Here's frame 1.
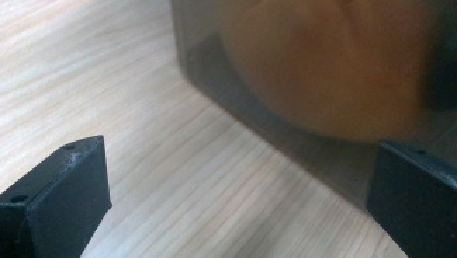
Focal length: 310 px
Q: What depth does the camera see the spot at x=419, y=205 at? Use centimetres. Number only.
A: 7.8
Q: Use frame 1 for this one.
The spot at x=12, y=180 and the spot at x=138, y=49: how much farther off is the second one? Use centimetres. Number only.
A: 6.4
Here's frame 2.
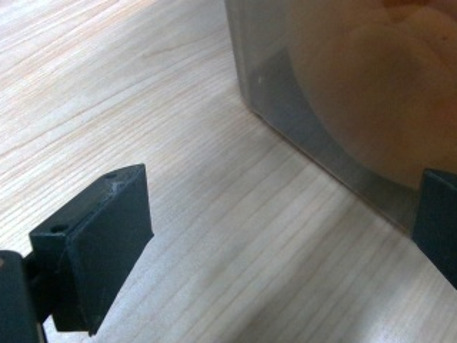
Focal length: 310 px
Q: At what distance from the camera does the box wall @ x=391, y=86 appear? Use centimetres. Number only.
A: 9.3
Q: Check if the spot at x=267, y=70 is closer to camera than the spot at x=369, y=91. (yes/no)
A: no
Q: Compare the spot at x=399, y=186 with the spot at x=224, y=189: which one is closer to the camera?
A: spot at x=399, y=186
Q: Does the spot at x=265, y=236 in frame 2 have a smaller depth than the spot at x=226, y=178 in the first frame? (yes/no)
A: yes
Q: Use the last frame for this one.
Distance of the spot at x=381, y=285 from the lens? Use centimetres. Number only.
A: 12.6
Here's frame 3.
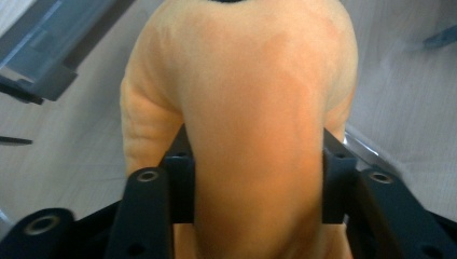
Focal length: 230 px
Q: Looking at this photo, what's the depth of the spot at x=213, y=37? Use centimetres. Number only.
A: 7.8
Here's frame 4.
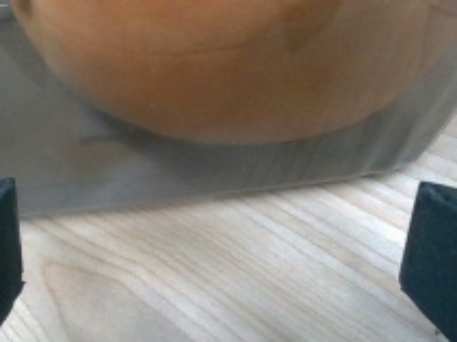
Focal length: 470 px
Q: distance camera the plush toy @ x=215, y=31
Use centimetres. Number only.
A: 9.3
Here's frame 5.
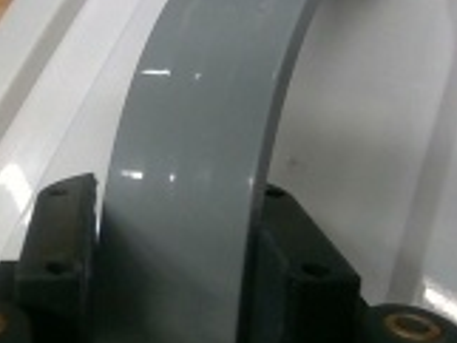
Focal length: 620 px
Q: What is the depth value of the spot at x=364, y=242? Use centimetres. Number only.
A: 12.7
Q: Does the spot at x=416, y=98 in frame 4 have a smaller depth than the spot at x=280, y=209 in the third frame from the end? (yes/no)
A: no
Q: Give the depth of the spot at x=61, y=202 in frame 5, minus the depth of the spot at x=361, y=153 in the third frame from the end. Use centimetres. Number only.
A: -10.3
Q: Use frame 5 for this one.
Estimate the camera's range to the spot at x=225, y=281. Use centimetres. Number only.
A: 8.3
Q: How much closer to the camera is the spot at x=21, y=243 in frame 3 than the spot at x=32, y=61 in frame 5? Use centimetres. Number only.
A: 11.4
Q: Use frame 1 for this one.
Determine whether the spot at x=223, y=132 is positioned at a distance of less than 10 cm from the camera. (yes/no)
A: no
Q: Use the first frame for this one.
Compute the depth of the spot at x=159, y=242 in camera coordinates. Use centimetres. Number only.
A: 13.9
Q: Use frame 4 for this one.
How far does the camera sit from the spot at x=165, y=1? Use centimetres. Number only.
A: 8.9
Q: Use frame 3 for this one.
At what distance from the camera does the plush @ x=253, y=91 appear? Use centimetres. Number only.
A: 7.4
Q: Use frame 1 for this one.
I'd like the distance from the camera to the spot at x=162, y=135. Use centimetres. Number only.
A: 17.2
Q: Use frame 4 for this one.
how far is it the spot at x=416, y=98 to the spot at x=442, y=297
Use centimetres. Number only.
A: 5.8
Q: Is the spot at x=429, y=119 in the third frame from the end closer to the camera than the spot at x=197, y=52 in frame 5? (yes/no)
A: no
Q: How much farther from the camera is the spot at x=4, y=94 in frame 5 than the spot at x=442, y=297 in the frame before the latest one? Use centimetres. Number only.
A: 7.1
